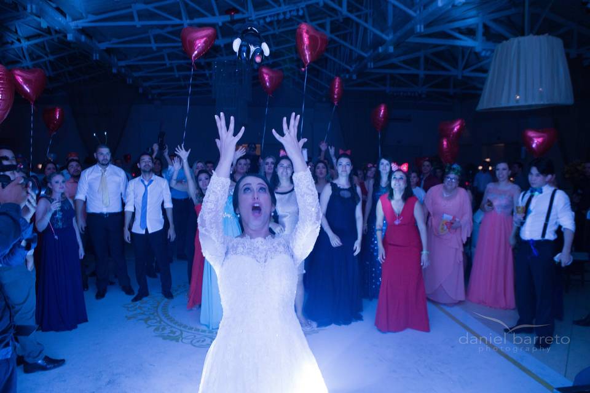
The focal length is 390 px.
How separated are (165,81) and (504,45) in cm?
1347

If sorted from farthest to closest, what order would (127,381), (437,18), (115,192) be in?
(437,18)
(115,192)
(127,381)

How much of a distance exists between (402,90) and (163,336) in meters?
12.0

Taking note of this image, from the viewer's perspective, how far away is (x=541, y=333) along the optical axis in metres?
3.34

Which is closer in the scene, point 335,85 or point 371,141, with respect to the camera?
point 335,85

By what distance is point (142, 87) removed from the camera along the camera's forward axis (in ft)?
43.3

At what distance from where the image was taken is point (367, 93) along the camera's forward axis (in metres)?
14.4

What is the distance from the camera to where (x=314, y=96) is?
15.2 metres

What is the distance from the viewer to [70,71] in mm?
12844

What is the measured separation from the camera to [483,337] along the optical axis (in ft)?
11.7

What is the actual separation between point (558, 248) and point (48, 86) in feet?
49.0

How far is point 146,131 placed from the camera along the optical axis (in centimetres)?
1463

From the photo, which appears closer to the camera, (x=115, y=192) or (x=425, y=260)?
(x=425, y=260)

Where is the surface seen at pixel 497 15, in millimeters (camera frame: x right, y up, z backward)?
(3477, 3118, -6664)

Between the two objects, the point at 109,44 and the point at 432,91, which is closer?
the point at 109,44

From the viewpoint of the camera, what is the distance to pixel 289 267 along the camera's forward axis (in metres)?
1.58

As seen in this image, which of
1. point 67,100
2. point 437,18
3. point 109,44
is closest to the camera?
point 437,18

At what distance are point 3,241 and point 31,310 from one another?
5.40 ft

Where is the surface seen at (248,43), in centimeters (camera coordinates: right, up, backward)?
(-61, 200, -507)

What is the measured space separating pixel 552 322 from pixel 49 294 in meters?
4.53

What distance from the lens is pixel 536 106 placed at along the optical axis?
6.75 ft

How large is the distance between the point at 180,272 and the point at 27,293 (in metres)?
2.80

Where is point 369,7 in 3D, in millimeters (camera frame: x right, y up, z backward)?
(1568, 3967, -8148)
